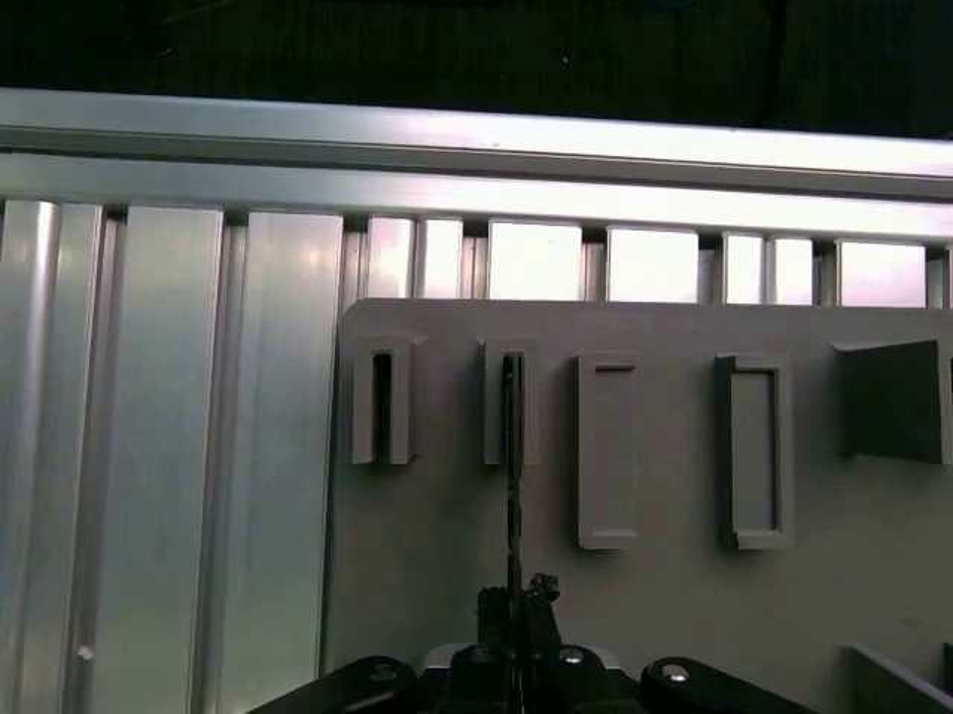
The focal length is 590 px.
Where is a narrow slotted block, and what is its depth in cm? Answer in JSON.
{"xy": [606, 375], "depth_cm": 17.9}
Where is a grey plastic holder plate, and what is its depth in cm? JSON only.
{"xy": [633, 461], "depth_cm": 17.9}
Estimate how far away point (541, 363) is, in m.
0.19
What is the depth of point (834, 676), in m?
0.18
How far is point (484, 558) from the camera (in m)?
0.18
